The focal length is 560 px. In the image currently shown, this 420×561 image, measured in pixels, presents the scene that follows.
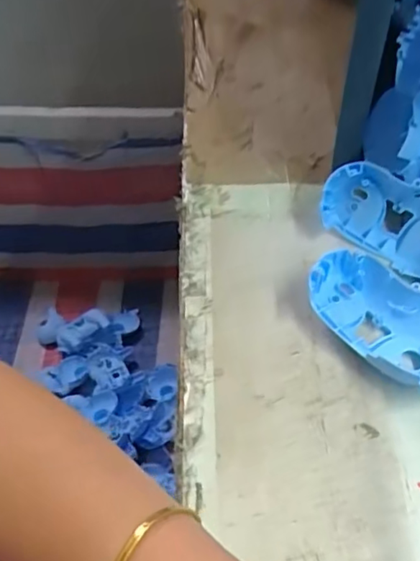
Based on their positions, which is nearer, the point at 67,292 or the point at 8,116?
the point at 8,116

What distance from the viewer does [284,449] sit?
13.73 inches

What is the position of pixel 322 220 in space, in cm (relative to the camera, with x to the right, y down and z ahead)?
(9.0, -4.7, 45.1)

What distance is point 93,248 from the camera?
4.277 feet

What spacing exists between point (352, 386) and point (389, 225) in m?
0.149

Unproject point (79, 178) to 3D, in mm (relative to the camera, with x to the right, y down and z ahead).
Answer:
(-248, -190, 1141)

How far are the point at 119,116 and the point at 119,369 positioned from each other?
1.553 ft

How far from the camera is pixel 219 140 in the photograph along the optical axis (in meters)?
0.540

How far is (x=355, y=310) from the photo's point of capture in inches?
15.95

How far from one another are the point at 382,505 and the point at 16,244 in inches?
44.29

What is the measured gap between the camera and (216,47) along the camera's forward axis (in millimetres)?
636

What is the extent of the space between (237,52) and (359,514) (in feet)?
1.614

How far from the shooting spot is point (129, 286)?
1.321 m

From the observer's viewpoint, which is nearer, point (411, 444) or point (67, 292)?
point (411, 444)

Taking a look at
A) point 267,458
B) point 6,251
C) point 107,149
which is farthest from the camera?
point 6,251

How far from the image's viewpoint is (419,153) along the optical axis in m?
0.424

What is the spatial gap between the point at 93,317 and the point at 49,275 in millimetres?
211

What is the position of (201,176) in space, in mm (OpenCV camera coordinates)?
(-6, -89, 512)

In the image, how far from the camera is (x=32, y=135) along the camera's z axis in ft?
3.584

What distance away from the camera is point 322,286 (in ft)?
1.338

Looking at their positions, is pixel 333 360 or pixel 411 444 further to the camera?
pixel 333 360

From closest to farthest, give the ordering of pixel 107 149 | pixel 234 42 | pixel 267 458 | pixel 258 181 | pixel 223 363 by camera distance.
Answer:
1. pixel 267 458
2. pixel 223 363
3. pixel 258 181
4. pixel 234 42
5. pixel 107 149

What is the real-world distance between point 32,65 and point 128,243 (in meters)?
0.385
